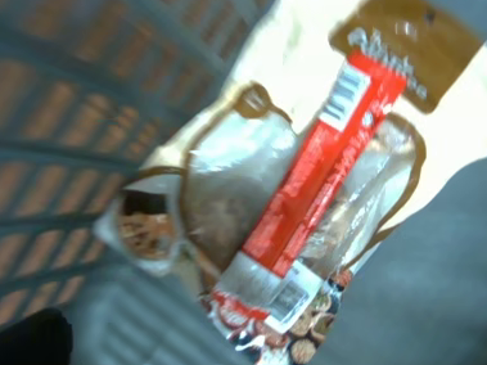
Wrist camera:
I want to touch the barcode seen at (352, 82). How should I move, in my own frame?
right by 3.8 cm, up by 2.2 cm, forward by 15.8 cm
